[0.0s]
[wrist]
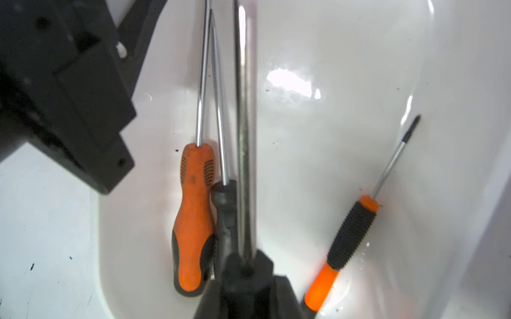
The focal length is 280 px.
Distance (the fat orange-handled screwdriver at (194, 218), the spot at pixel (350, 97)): 11.7 centimetres
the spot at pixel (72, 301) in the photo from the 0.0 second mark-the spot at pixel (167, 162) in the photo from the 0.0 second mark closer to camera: The spot at pixel (167, 162) in the photo from the 0.0 second mark
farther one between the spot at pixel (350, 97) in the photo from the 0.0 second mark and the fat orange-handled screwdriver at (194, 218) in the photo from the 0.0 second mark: The fat orange-handled screwdriver at (194, 218) in the photo from the 0.0 second mark
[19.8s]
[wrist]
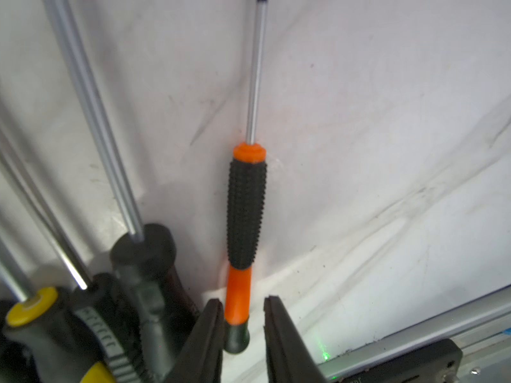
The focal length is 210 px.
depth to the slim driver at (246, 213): 7.6 centimetres
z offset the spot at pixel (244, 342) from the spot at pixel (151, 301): 3.1 centimetres
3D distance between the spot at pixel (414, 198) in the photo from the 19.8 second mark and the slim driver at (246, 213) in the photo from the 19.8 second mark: 8.5 centimetres
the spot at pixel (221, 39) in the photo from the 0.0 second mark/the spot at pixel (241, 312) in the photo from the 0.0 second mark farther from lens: The spot at pixel (221, 39) in the photo from the 0.0 second mark
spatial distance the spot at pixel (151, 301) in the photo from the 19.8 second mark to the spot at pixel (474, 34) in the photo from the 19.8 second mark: 14.2 centimetres
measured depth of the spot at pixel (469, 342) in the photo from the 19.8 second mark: 19.9 centimetres
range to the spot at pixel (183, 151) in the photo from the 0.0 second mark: 18.5 centimetres
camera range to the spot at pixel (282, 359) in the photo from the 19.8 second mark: 6.9 centimetres
